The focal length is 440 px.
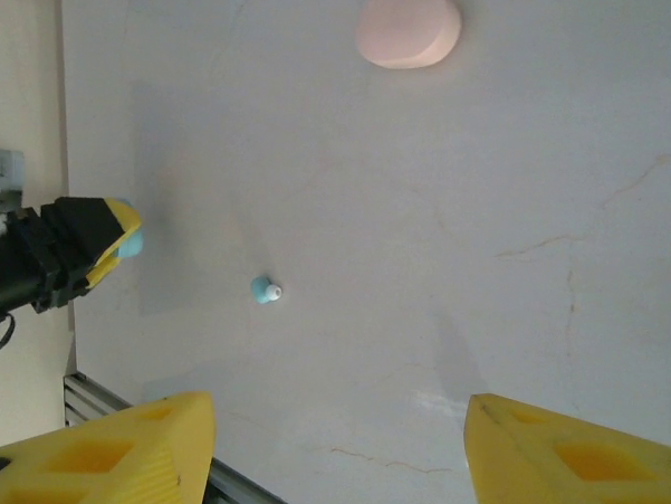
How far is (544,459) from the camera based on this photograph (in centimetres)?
6.4

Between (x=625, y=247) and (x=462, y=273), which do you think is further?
(x=462, y=273)

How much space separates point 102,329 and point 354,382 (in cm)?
42.8

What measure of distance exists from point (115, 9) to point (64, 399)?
578 millimetres

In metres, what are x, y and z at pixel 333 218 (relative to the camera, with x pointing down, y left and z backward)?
(-0.023, 0.002, -0.307)

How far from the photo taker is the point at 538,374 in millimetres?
224

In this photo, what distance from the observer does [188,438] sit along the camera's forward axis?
0.258 feet

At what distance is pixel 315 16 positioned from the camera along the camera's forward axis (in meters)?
0.31

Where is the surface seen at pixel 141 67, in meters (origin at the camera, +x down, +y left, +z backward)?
(-0.201, 0.211, -0.472)

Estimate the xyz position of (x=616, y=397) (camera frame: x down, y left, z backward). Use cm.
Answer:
(6.7, -13.1, -20.2)

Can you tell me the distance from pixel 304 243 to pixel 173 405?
0.25 m

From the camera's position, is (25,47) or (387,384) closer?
(387,384)

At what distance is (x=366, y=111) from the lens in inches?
11.16

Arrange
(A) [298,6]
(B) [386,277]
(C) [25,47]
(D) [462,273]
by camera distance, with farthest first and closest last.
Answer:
(C) [25,47]
(A) [298,6]
(B) [386,277]
(D) [462,273]

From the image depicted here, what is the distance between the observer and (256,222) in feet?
1.19

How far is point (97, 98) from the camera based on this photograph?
549mm

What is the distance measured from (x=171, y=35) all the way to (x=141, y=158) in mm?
133

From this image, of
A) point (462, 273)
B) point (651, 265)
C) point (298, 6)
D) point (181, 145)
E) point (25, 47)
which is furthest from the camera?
point (25, 47)

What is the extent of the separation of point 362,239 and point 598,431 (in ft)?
0.74

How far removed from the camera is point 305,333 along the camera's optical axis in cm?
33.1

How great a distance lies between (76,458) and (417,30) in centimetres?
23.5

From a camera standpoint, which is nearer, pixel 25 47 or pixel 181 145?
pixel 181 145

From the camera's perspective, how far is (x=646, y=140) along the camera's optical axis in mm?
189
